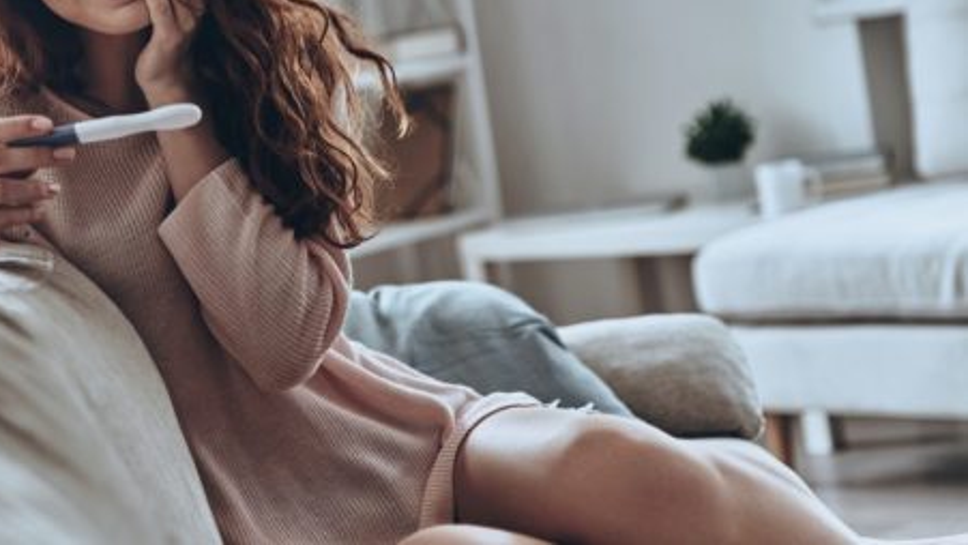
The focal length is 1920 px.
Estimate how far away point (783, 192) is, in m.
3.518
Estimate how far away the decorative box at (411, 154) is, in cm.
432.4
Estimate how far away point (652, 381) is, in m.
2.018
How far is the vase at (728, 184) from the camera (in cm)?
393.0
